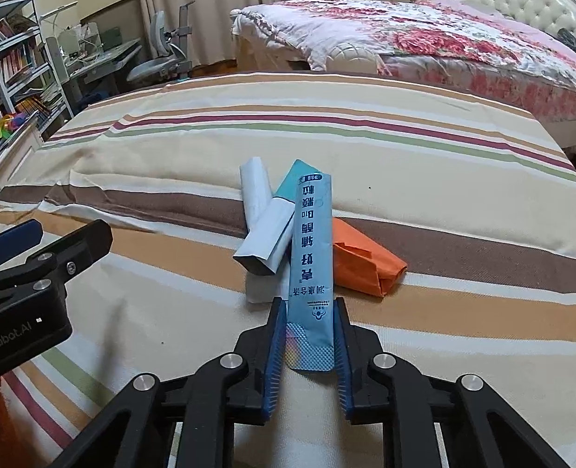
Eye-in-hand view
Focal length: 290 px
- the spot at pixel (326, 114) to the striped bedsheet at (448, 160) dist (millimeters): 120
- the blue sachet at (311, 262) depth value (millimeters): 121
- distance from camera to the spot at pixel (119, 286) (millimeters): 150
